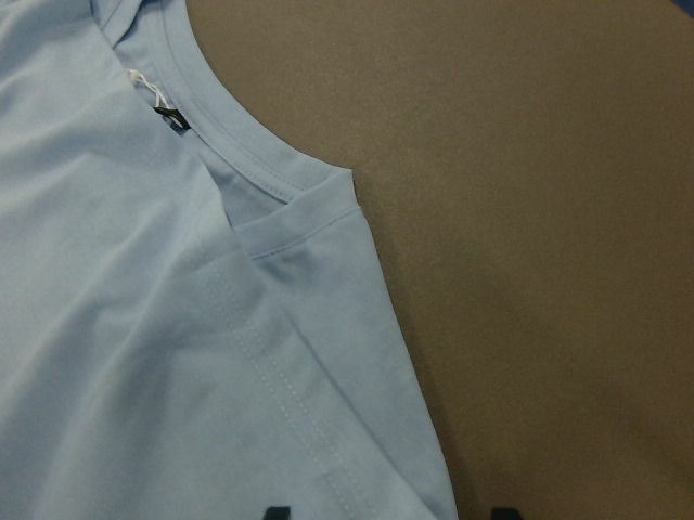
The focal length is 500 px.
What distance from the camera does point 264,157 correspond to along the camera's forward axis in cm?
22.6

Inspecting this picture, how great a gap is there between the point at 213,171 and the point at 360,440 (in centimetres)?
13.4

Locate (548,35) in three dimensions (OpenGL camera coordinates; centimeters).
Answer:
(9.0, 10.1, -22.6)

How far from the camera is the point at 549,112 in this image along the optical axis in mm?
210

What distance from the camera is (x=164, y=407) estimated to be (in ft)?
0.620

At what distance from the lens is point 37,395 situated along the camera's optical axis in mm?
200

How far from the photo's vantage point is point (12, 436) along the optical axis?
19.6 cm

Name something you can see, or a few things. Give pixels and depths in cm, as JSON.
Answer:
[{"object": "dark label", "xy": [172, 116], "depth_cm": 24.4}]

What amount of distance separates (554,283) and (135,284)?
168mm

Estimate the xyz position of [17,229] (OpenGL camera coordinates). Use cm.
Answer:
(-15.6, 1.4, -23.6)

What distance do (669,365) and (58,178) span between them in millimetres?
270

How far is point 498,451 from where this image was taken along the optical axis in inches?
6.47

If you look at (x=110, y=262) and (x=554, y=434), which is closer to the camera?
(x=554, y=434)

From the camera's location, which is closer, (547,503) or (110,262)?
(547,503)

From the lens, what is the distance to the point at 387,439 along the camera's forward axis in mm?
171

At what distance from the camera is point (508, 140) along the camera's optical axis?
0.208m

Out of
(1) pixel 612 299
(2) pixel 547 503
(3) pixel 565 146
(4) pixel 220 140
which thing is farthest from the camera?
(4) pixel 220 140

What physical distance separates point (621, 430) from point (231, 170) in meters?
0.181
